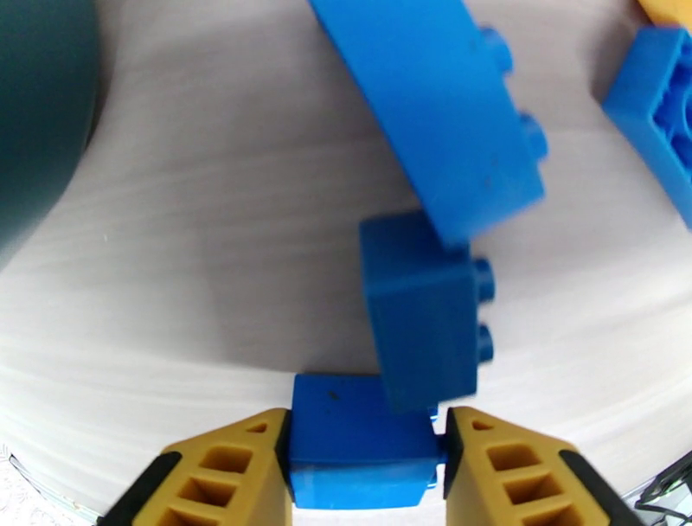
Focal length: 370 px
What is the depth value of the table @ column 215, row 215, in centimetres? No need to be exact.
8

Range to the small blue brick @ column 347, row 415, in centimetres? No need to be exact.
9

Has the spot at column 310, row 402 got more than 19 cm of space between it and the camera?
No

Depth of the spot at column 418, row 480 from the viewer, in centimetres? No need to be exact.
7

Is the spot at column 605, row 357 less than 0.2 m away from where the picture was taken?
Yes

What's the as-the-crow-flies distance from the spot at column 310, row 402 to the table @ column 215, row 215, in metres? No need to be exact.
0.05

